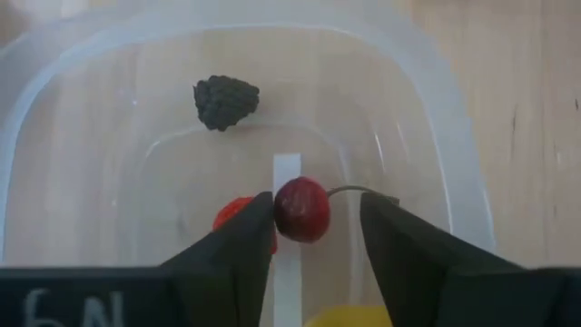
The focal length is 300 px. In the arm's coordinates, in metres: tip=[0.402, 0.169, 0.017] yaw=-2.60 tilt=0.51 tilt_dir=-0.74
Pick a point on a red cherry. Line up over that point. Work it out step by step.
Red cherry: pixel (302, 211)
Spot straight below the gripper: (318, 213)
Offset right in the image ≈ -0.005 m
Offset up in the image ≈ 0.001 m
Image right, in the arm's axes = (cos(yaw), sin(yaw)) = (cos(-2.60), sin(-2.60)) = (-0.857, -0.516)
Image up, in the arm's axes = (-sin(yaw), cos(yaw)) = (0.516, -0.857)
Move = offset right · image right + offset up · image up = -0.005 · (-0.857, -0.516) + 0.001 · (0.516, -0.857) = (0.005, 0.002) m
Target = tip + move = (0.402, 0.169) + (0.005, 0.002) = (0.407, 0.171) m
Length of the move = √(0.005² + 0.002²) = 0.005 m
Already lined up (within 0.02 m)? 0.005 < 0.02, so yes
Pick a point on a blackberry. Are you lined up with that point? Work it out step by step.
Blackberry: pixel (227, 100)
Spot straight below the gripper: (318, 213)
Offset right in the image ≈ -0.037 m
Offset up in the image ≈ 0.045 m
Image right, in the arm's axes = (cos(yaw), sin(yaw)) = (cos(-2.60), sin(-2.60)) = (-0.857, -0.516)
Image up, in the arm's axes = (-sin(yaw), cos(yaw)) = (0.516, -0.857)
Move = offset right · image right + offset up · image up = -0.037 · (-0.857, -0.516) + 0.045 · (0.516, -0.857) = (0.055, -0.019) m
Target = tip + move = (0.402, 0.169) + (0.055, -0.019) = (0.457, 0.150) m
Length of the move = √(0.055² + (-0.019)²) = 0.058 m
Lined up (within 0.02 m)? 0.058 ≥ 0.02, so no
